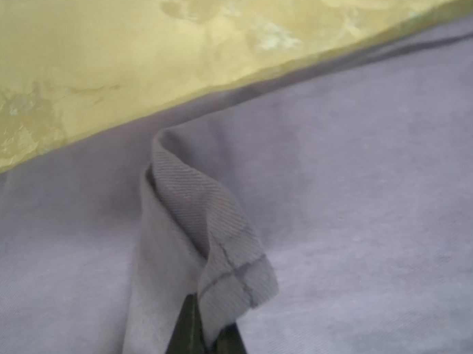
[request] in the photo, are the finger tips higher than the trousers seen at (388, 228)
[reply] No.
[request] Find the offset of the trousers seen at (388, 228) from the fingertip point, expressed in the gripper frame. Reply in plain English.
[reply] 8.9 centimeters to the right, 1.6 centimeters up and 2.9 centimeters forward to get there.
